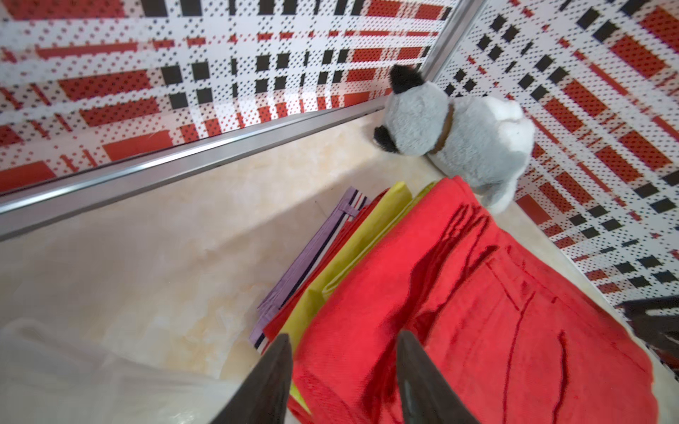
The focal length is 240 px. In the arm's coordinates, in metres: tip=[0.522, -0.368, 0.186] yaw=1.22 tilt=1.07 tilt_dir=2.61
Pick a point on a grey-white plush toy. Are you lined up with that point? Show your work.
Grey-white plush toy: at (459, 136)
Spot straight below the gripper: (311, 353)
Offset right in the image ≈ 0.217 m
Offset up in the image ≈ 0.276 m
Image right, in the arm's axes = (cos(yaw), sin(yaw)) = (cos(1.22), sin(1.22)) = (0.344, 0.939)
Image up, in the arm's axes = (-sin(yaw), cos(yaw)) = (-0.939, 0.344)
Move = offset right × image right + offset up × image up = 0.217 × (0.344, 0.939) + 0.276 × (-0.939, 0.344) = (-0.185, 0.299) m
Goal = tip + move = (0.522, -0.368) + (-0.185, 0.299) = (0.337, -0.069) m
Length of the move = √((-0.185)² + 0.299²) = 0.352 m
Lined up (within 0.02 m)? 0.352 ≥ 0.02, so no
